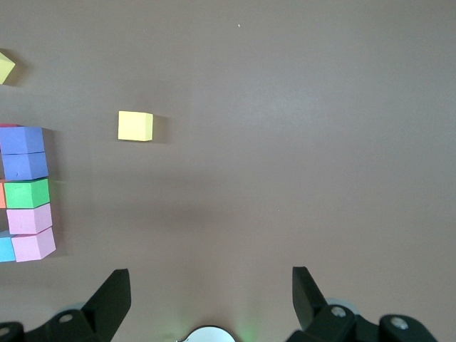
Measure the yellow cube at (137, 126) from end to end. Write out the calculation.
Real span ≈ 7.2 cm
Edge pixels: (118, 125), (151, 127)
Span in the image = √((151 - 118)² + (127 - 125)²) = 33 px
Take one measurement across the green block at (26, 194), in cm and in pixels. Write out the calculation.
Real span ≈ 6.5 cm
Edge pixels: (25, 181), (28, 208)
Span in the image = √((28 - 25)² + (208 - 181)²) = 27 px
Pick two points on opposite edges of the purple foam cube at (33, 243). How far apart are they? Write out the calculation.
Real span ≈ 6.2 cm
Edge pixels: (31, 234), (37, 259)
Span in the image = √((37 - 31)² + (259 - 234)²) = 26 px
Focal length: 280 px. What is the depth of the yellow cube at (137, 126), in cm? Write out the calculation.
Depth = focal length × real span / span in the image = 280 × 7.2 / 33 = 61.1 cm
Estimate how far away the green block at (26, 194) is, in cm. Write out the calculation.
Depth = focal length × real span / span in the image = 280 × 6.5 / 27 = 67.4 cm
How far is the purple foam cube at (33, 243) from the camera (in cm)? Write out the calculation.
Depth = focal length × real span / span in the image = 280 × 6.2 / 26 = 66.8 cm
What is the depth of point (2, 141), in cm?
61.3
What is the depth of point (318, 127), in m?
0.668
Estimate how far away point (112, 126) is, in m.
0.668
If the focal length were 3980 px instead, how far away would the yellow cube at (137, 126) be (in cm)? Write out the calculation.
Depth = focal length × real span / span in the image = 3980 × 7.2 / 33 = 868.4 cm
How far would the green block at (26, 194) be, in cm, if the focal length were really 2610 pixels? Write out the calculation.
Depth = focal length × real span / span in the image = 2610 × 6.5 / 27 = 628.3 cm
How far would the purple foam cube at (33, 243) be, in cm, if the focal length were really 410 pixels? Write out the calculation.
Depth = focal length × real span / span in the image = 410 × 6.2 / 26 = 97.8 cm
